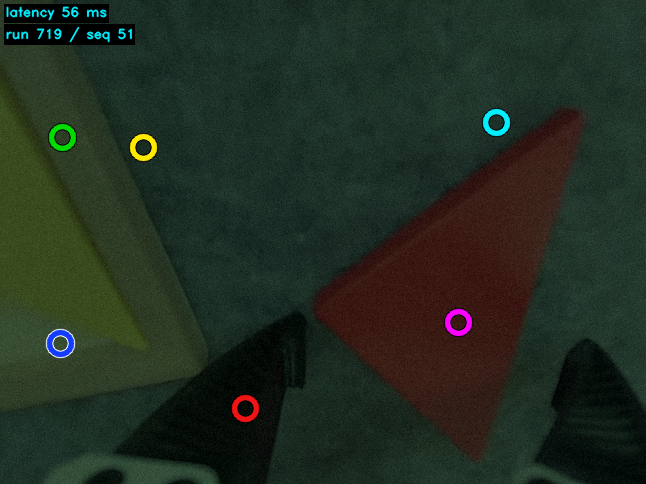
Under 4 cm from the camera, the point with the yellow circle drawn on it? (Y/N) N
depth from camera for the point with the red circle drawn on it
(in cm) Depth: 8.9 cm.
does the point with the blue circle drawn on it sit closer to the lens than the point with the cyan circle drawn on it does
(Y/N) N
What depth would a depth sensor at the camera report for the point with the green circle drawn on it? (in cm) The depth is 8.8 cm.
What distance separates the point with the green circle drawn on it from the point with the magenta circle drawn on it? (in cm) It's about 9.3 cm.
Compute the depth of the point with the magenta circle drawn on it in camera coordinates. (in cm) The point with the magenta circle drawn on it sits about 10.8 cm away.
